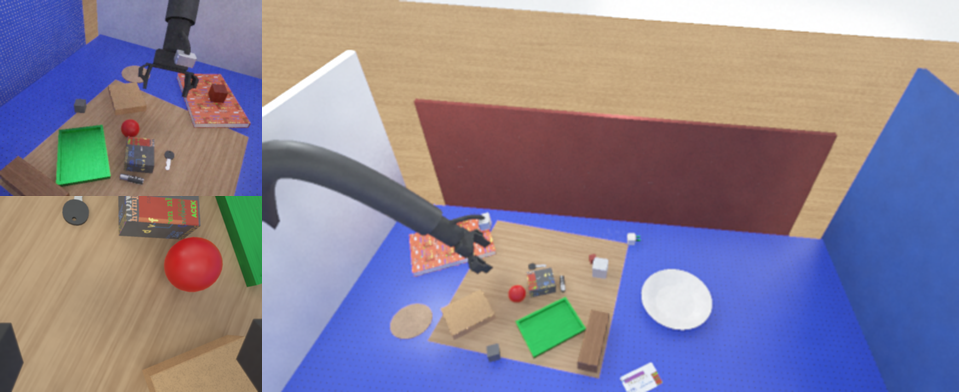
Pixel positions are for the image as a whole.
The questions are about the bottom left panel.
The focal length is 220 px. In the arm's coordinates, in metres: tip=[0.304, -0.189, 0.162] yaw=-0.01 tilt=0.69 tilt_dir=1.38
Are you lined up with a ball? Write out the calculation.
Ball: pixel (193, 264)
Going straight down, the gripper lands at: (101, 331)
Gap right in the image ≈ 0.065 m
Gap up in the image ≈ 0.052 m
Image right, in the arm's axes = (cos(yaw), sin(yaw)) = (cos(-0.01), sin(-0.01)) = (1.000, -0.010)
Image up, in the arm's axes = (-sin(yaw), cos(yaw)) = (0.010, 1.000)
Move = gap right × image right + gap up × image up = 0.065 × (1.000, -0.010) + 0.052 × (0.010, 1.000) = (0.066, 0.051) m
Target = tip + move = (0.304, -0.189) + (0.066, 0.051) = (0.370, -0.138) m
Distance to move = √(0.066² + 0.051²) = 0.083 m
Lined up (within 0.02 m)? 0.083 ≥ 0.02, so no
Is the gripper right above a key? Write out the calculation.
Key: pixel (76, 211)
Going straight down, the gripper lands at: (101, 331)
Gap right in the image ≈ -0.023 m
Gap up in the image ≈ 0.110 m
Image right, in the arm's axes = (cos(yaw), sin(yaw)) = (cos(-0.01), sin(-0.01)) = (1.000, -0.010)
Image up, in the arm's axes = (-sin(yaw), cos(yaw)) = (0.010, 1.000)
Move = gap right × image right + gap up × image up = -0.023 × (1.000, -0.010) + 0.110 × (0.010, 1.000) = (-0.022, 0.110) m
Target = tip + move = (0.304, -0.189) + (-0.022, 0.110) = (0.282, -0.079) m
Distance to move = √((-0.022)² + 0.110²) = 0.112 m
Lined up (within 0.02 m)? 0.112 ≥ 0.02, so no
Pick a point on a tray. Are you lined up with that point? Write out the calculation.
Tray: pixel (258, 234)
Going straight down, the gripper lands at: (101, 331)
Gap right in the image ≈ 0.166 m
Gap up in the image ≈ 0.098 m
Image right, in the arm's axes = (cos(yaw), sin(yaw)) = (cos(-0.01), sin(-0.01)) = (1.000, -0.010)
Image up, in the arm's axes = (-sin(yaw), cos(yaw)) = (0.010, 1.000)
Move = gap right × image right + gap up × image up = 0.166 × (1.000, -0.010) + 0.098 × (0.010, 1.000) = (0.167, 0.096) m
Target = tip + move = (0.304, -0.189) + (0.167, 0.096) = (0.471, -0.093) m
Distance to move = √(0.167² + 0.096²) = 0.193 m
Lined up (within 0.02 m)? 0.193 ≥ 0.02, so no
